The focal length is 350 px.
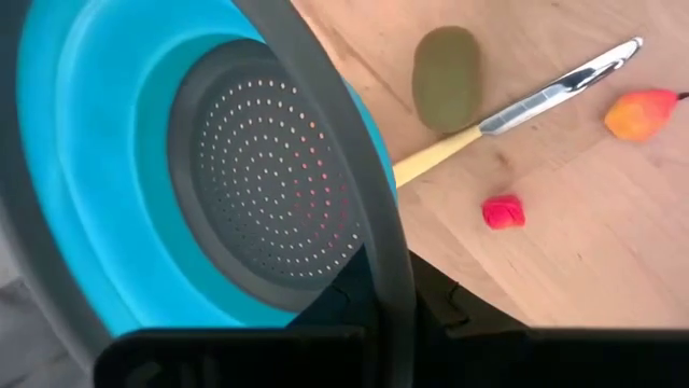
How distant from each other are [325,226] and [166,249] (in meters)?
0.098

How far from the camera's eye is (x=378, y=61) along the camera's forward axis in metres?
0.292

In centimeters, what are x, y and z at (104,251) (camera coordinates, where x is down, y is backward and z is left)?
(2.9, -18.2, 12.8)

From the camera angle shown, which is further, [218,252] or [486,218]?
[486,218]

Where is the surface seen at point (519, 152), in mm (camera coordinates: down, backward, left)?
(-34, -266, -134)

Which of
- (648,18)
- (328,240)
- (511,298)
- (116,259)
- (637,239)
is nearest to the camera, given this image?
(328,240)

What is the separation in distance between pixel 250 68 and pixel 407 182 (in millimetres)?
193

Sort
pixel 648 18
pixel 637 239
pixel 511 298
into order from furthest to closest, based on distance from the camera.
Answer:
pixel 511 298 > pixel 637 239 > pixel 648 18

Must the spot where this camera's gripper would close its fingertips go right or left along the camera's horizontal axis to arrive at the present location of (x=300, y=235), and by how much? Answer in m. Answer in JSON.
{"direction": "left", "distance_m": 0.032}

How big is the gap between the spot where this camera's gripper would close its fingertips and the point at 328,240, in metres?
0.048

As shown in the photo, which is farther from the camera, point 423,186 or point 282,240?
point 423,186

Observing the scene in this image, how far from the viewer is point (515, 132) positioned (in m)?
0.263

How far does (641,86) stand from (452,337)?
0.854 feet

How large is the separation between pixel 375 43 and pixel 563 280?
0.815 feet

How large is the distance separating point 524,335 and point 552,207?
27.3cm

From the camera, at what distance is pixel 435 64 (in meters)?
0.234

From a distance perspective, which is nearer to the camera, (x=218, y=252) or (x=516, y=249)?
(x=218, y=252)

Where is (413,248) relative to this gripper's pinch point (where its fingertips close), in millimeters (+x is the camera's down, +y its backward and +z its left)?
(31, -223, -54)

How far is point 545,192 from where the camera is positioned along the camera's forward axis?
0.267m

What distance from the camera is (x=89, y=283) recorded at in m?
0.179

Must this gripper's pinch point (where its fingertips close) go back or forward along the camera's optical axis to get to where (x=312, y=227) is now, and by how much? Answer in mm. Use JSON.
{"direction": "forward", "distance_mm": 49}

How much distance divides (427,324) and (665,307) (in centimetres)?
29.7

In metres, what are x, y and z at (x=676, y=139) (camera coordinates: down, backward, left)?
(-0.037, -0.223, -0.214)

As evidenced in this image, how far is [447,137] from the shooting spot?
283 millimetres

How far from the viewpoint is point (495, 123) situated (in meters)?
0.265

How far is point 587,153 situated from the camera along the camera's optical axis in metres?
0.247

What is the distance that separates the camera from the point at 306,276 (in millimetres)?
168
